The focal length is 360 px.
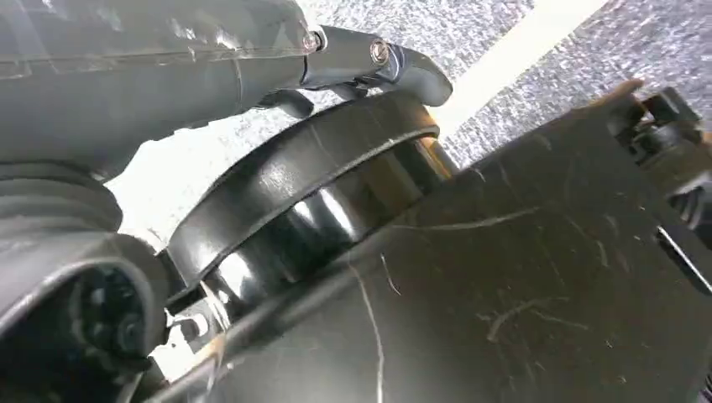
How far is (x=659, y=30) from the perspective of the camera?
11.53 inches

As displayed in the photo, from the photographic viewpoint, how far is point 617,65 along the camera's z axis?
1.021ft

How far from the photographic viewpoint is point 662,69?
296 millimetres
